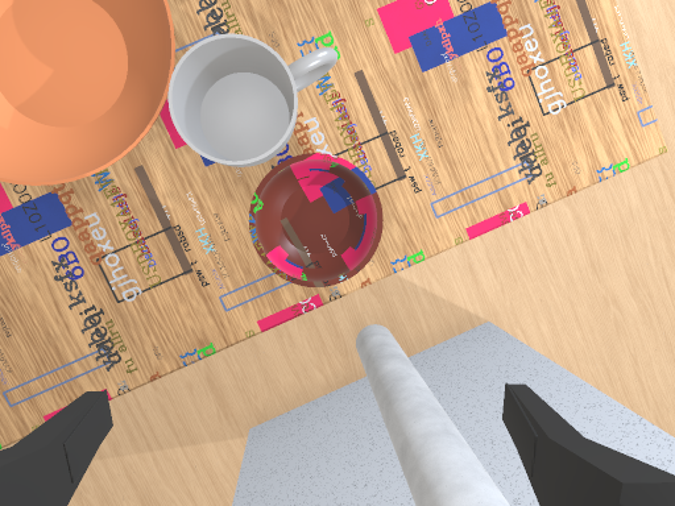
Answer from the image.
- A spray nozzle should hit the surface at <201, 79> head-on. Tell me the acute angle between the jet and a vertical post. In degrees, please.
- 85°
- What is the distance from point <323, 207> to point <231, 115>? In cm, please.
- 9.6 centimetres
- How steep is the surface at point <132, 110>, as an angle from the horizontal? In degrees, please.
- 36°
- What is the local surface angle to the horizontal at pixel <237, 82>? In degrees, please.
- 0°
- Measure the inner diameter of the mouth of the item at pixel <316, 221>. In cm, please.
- 8.4 centimetres
